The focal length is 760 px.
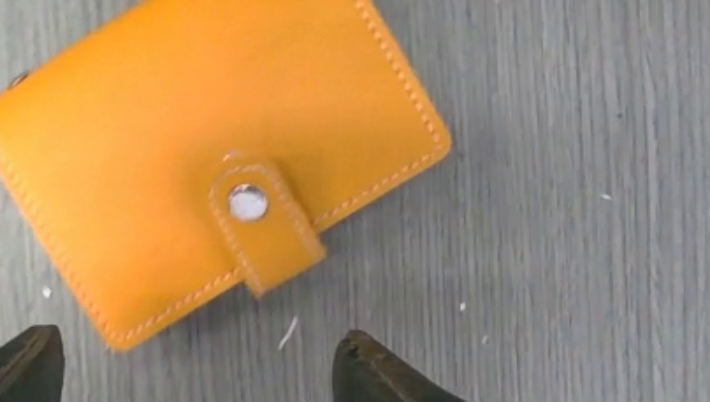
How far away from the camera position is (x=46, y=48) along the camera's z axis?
203 millimetres

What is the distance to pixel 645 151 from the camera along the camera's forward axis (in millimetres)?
236

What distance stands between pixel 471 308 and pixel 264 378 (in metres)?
0.06

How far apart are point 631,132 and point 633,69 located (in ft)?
0.06

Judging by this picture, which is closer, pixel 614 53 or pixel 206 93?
pixel 206 93

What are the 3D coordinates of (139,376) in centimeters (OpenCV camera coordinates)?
(-6.1, 5.0, 20.9)

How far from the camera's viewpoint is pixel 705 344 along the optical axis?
24.1 centimetres

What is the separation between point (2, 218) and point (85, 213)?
0.04 m

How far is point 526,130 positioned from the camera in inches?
9.04

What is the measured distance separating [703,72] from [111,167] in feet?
0.55

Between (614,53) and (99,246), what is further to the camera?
(614,53)

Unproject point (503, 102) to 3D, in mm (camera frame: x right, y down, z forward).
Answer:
(40, -27, 228)

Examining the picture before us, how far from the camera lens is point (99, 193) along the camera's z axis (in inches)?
7.32

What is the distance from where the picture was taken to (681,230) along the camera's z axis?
0.24 m

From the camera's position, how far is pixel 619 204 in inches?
9.26

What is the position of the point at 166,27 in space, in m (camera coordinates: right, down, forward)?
(-0.048, -0.044, 0.191)

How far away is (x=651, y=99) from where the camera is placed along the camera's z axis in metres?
0.24

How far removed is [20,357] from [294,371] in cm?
11.1

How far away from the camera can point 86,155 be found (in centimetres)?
18.6

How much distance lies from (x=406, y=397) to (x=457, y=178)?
0.413ft
